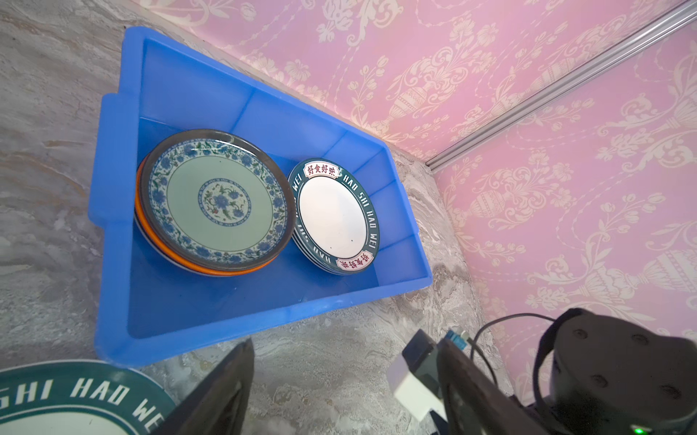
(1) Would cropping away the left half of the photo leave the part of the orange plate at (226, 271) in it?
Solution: No
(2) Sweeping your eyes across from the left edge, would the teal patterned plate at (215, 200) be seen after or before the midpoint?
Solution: Before
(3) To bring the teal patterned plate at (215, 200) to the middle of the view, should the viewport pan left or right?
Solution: Left
